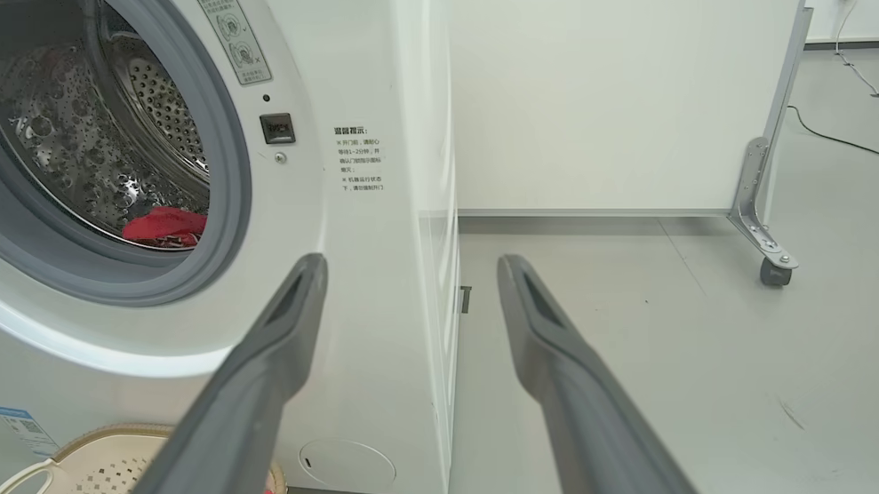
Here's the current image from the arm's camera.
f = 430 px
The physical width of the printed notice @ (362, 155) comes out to 3 centimetres.
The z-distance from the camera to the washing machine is 47 centimetres.
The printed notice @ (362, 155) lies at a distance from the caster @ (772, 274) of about 83 centimetres.
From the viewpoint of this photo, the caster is 74 centimetres away.
